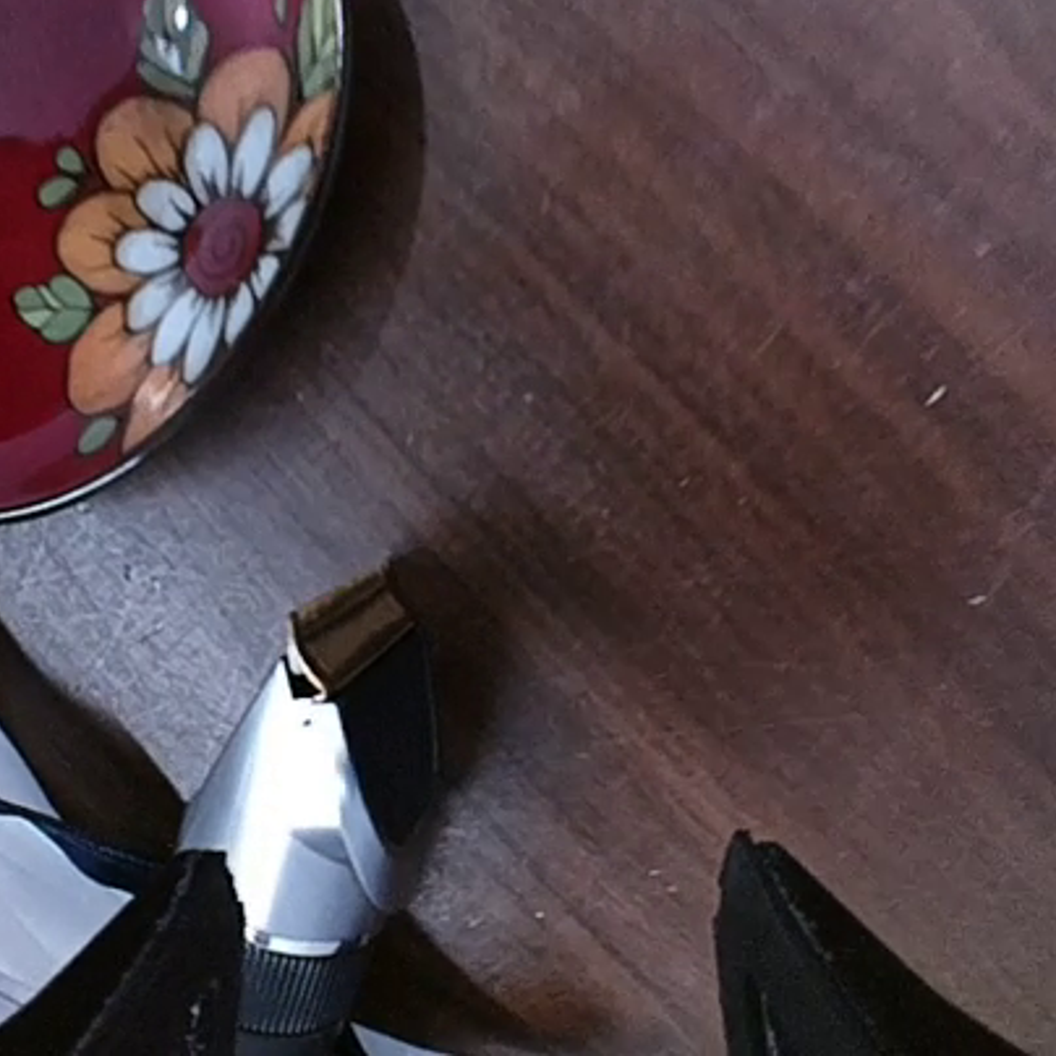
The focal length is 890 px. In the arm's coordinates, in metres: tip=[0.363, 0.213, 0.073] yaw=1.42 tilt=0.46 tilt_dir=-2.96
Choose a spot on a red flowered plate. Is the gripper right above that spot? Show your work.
Red flowered plate: at (45, 147)
Where the gripper would land: (531, 733)
Offset right in the image ≈ -0.093 m
Offset up in the image ≈ 0.113 m
Image right, in the arm's axes = (cos(yaw), sin(yaw)) = (cos(1.42), sin(1.42)) = (0.150, 0.989)
Image up, in the arm's axes = (-sin(yaw), cos(yaw)) = (-0.989, 0.150)
Move = offset right × image right + offset up × image up = -0.093 × (0.150, 0.989) + 0.113 × (-0.989, 0.150) = (-0.126, -0.075) m
Target = tip + move = (0.363, 0.213) + (-0.126, -0.075) = (0.237, 0.138) m
Distance to move = √((-0.126)² + (-0.075)²) = 0.147 m
Lined up (within 0.02 m)? 0.147 ≥ 0.02, so no
